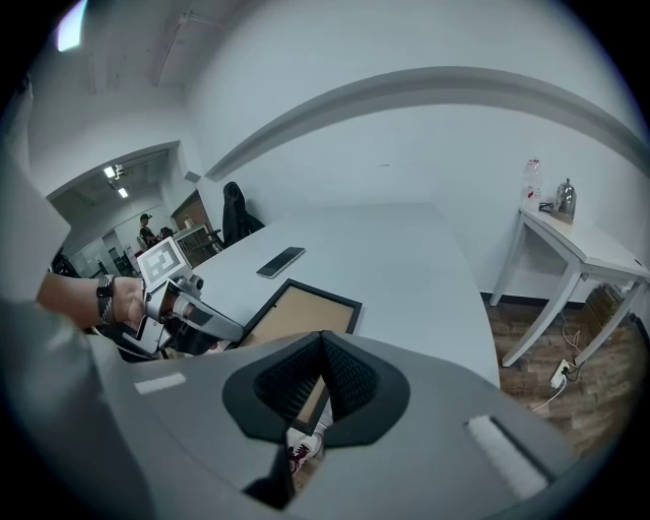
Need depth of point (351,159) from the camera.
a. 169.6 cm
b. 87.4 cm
b.
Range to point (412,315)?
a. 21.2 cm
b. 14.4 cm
a.
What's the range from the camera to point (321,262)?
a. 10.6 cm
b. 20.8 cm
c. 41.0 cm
c.
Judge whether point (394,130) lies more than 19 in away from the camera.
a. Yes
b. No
a.
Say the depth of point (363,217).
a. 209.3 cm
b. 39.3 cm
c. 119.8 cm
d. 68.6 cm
d.
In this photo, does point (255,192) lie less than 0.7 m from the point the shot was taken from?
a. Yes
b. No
b.
